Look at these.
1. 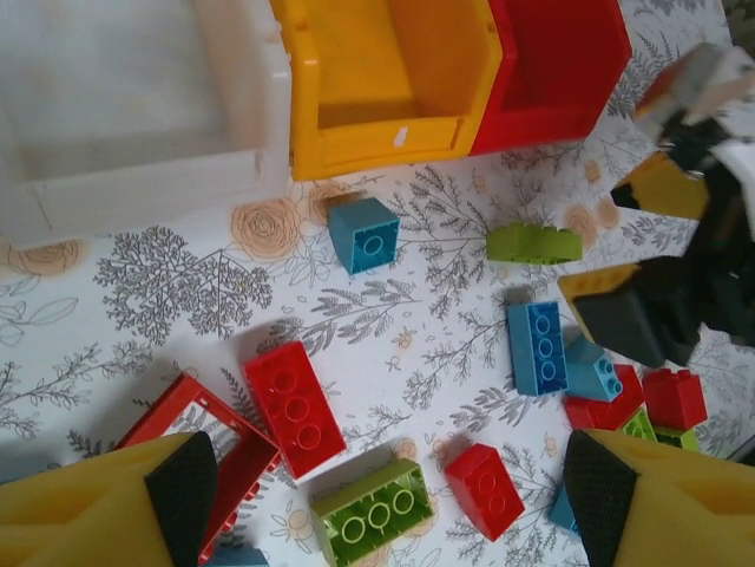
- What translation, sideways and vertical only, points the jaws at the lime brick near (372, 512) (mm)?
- left 7 millimetres, then down 156 millimetres
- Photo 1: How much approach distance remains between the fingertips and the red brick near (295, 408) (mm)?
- roughly 116 millimetres
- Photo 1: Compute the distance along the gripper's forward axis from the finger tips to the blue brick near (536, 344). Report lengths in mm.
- roughly 200 millimetres
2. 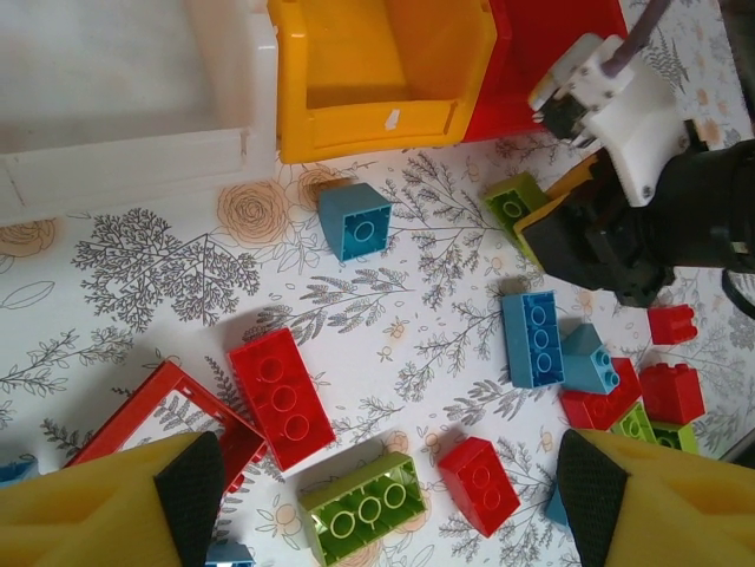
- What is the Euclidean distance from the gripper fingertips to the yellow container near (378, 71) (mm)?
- roughly 269 millimetres
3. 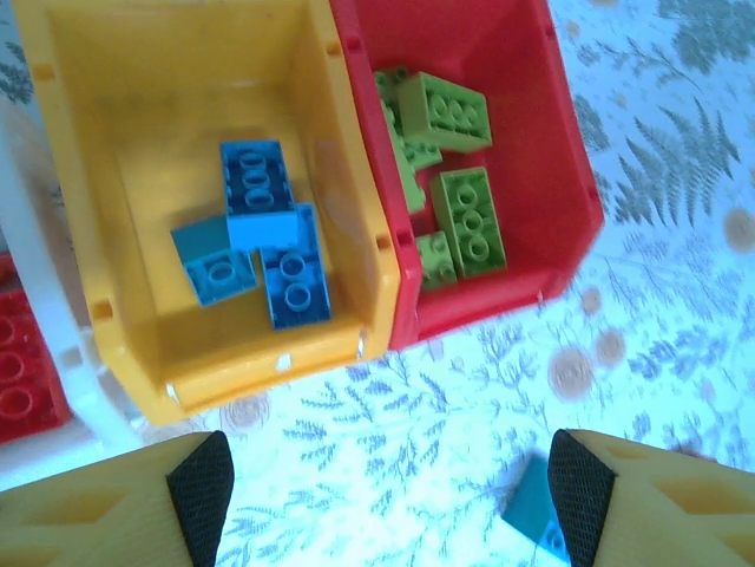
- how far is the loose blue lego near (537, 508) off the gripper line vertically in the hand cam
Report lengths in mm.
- down 185 millimetres
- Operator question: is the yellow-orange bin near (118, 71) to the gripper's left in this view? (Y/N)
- Y
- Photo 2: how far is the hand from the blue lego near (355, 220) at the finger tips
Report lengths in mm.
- roughly 179 millimetres
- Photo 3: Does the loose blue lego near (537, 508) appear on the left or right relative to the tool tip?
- right
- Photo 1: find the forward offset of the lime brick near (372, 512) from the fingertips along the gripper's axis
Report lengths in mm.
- roughly 106 millimetres
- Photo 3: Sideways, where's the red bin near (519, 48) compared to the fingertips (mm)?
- right 76 millimetres
